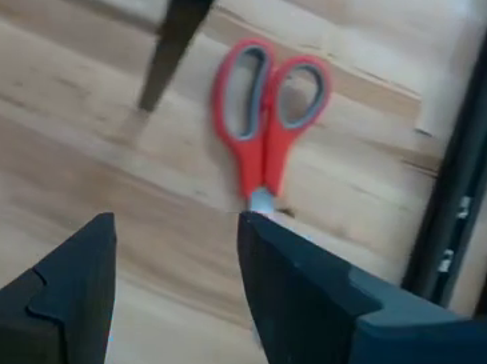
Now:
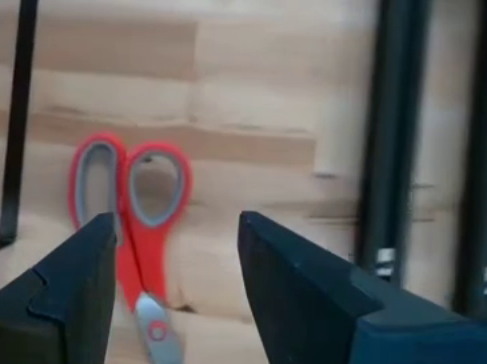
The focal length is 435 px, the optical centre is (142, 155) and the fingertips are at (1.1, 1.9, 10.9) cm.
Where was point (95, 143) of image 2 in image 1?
[252, 46]
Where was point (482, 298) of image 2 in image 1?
out of view
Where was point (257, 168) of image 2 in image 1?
[373, 110]
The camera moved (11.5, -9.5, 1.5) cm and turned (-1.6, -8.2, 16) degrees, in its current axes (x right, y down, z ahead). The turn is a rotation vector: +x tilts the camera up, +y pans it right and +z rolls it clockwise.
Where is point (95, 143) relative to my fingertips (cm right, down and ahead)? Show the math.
In image 1: (252, 46)
Lens distortion: small
Without the rotation = (252, 46) rotated by (1.6, 8.2, -16) degrees = (283, -8)
Shift in x = 283 − 95 = 188 px
Pixels from centre = 283 − 142 = 141 px
Depth = (focal length × move right − pixels from centre × move ahead) / shift = (435 × 11.5 − 141 × 1.5) / 188 = (5002.5 − 211.5) / 188 = 4791 / 188 = 25.5 cm
Right of the camera = (x − centre x) × depth / focal length = (95 − 142) × 25.5 / 435 = -2.8 cm
Down from the camera = (y − centre y) × depth / focal length = (143 − 155) × 25.5 / 435 = -0.7 cm
Offset = (right, down, depth) − fingertips = (-2.8, -0.7, 25.5) − (1.1, 1.9, 10.9) = (-3.9, -2.6, 14.6) cm
Between the fingers? no
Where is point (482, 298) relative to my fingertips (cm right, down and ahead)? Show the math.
In image 1: out of view, so can't triangulate
Depth ≈ 23.4 cm
Right of the camera ≈ 18.5 cm
Down from the camera ≈ 7.8 cm
Offset = (right, down, depth) − fingertips = (18.5, 7.8, 23.4) − (1.1, 1.9, 10.9) = (17.4, 5.9, 12.5) cm
Between the fingers? no
